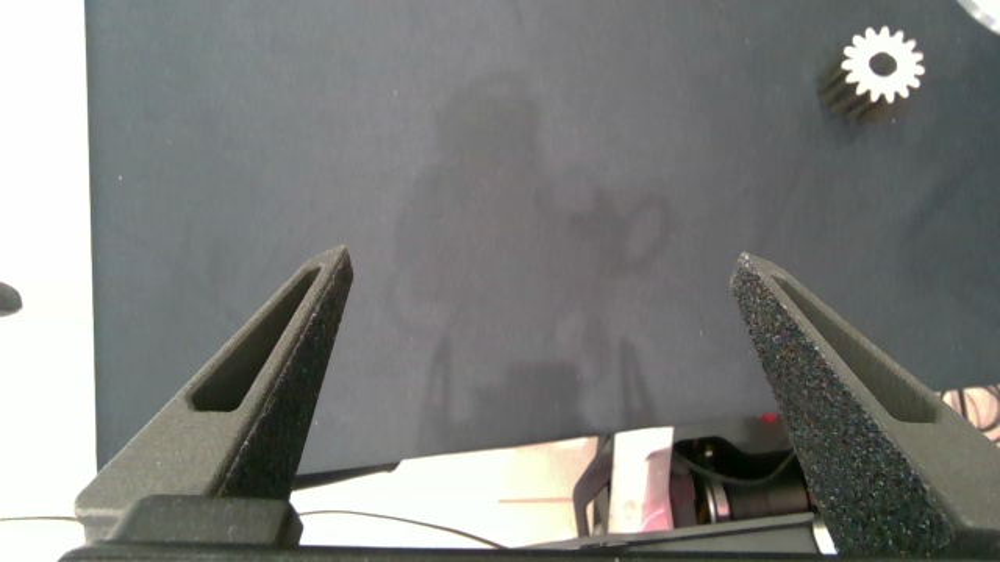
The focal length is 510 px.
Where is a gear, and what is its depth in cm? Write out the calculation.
Pixel: (877, 75)
Endpoints: (846, 48), (896, 99)
Span in pixels = sqrt((896 - 846)**2 + (99 - 48)**2) = 71 px
Real span ~ 3.8 cm
Depth = focal length * real span / span in pixels = 510 * 3.8 / 71 = 27.3 cm
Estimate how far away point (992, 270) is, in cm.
27.7
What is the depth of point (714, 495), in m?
0.794
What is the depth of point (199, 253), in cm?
30.4
